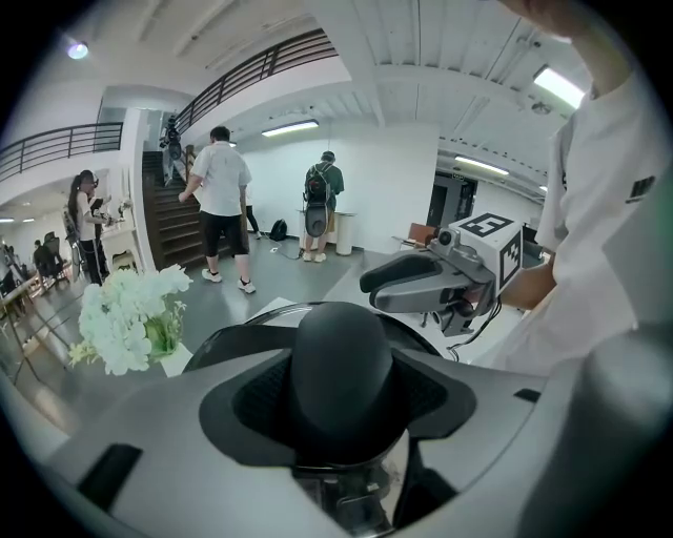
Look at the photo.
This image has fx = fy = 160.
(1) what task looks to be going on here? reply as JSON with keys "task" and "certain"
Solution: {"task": "someone appears to be handling or demonstrating a hand-held gripper device; exact goal not clear", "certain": false}
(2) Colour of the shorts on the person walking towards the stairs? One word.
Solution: Black
(3) Is it more than 3 metres from the camera to the spot at pixel (345, 289)? (yes/no)
Solution: No.
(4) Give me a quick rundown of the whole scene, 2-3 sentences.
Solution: It's a fisheye view of a bright, white-walled indoor space with a staircase, a railed upper level and several people standing or walking around. A large grey and black device fills the foreground, with a bunch of pale flowers to its left. On the right, someone in a white top is by a grey gripper-like device carrying black-and-white square markers.
